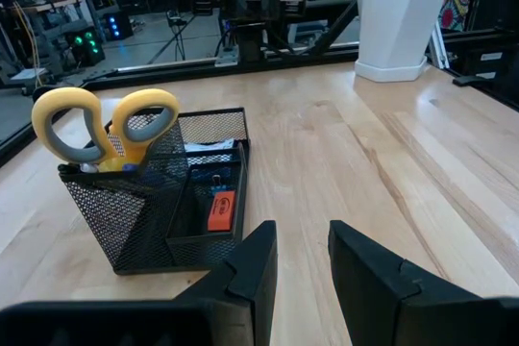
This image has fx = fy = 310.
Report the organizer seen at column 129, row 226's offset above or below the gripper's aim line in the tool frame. 5.7 cm down
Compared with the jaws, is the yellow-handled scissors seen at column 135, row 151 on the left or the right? left
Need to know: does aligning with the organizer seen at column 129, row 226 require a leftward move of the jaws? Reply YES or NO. YES
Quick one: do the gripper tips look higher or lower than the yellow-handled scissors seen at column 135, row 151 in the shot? lower
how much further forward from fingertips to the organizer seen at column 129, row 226 10.4 cm
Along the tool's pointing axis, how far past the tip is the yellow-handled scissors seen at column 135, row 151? 10.8 cm
